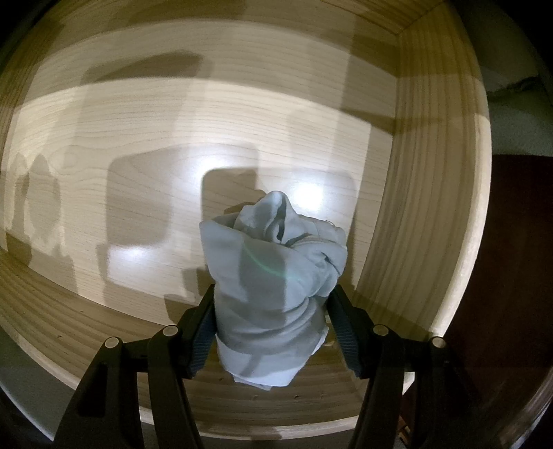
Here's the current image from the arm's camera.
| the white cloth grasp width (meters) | 0.056 |
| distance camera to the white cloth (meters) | 0.082 |
